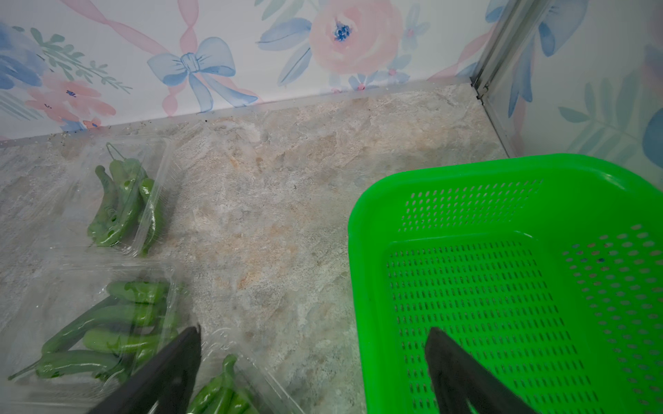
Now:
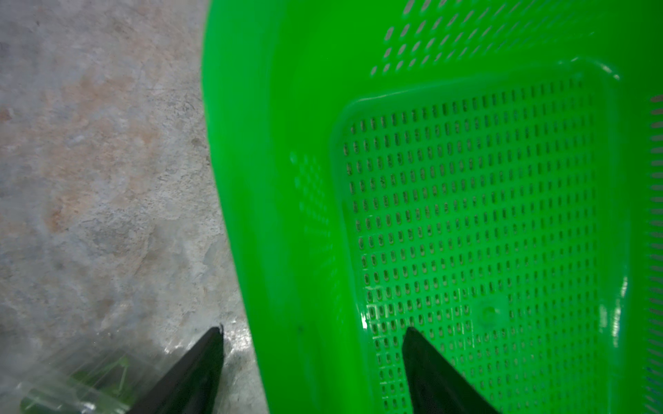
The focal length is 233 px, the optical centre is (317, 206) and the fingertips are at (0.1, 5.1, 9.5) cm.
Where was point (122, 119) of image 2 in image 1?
[284, 241]
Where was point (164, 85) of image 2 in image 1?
[304, 229]
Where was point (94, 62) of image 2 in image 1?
[279, 219]
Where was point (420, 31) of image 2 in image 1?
[421, 216]
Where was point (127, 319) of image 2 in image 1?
[257, 348]
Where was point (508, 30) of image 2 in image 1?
[471, 217]
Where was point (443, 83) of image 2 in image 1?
[436, 236]
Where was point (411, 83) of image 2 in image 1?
[418, 235]
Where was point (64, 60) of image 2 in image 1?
[268, 218]
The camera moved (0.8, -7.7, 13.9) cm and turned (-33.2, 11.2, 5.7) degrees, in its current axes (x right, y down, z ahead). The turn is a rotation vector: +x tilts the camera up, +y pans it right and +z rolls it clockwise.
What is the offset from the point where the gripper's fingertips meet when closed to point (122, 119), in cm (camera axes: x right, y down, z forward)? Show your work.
Same point in image 1: (284, 241)
Lens distortion: small
With the camera's turn undone = (284, 241) rotated by (33.2, -11.2, -5.7) degrees = (226, 103)
Parallax in x = 226 - 122 = 104 px
Pixels from centre = 226 - 317 = -91 px
Depth = (focal length · move right - pixels from centre · move ahead) / parallax = (233 · 0.8 - (-91) · 13.9) / 104 = (186.4 - (-1264.9)) / 104 = 1451.3 / 104 = 14.0 cm
Right of the camera ≈ -11.7 cm
Down from the camera ≈ -4.9 cm
From the fingertips = (right, down, depth) - fingertips = (-11.7, -4.9, 14.0) - (0.1, 5.1, 9.5) = (-11.8, -10.0, 4.5) cm
Between the fingers? no
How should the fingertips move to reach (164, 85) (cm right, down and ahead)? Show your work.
Same point in image 1: (304, 229)
Lens distortion: small
With the camera's turn undone = (304, 229) rotated by (33.2, -11.2, -5.7) degrees = (246, 87)
Parallax in x = 246 - 164 = 82 px
Pixels from centre = 246 - 317 = -71 px
Depth = (focal length · move right - pixels from centre · move ahead) / parallax = (233 · 0.8 - (-71) · 13.9) / 82 = (186.4 - (-986.9)) / 82 = 1173.3 / 82 = 14.3 cm
Right of the camera ≈ -9.3 cm
Down from the camera ≈ -7.0 cm
From the fingertips = (right, down, depth) - fingertips = (-9.3, -7.0, 14.3) - (0.1, 5.1, 9.5) = (-9.4, -12.1, 4.8) cm
Between the fingers? no
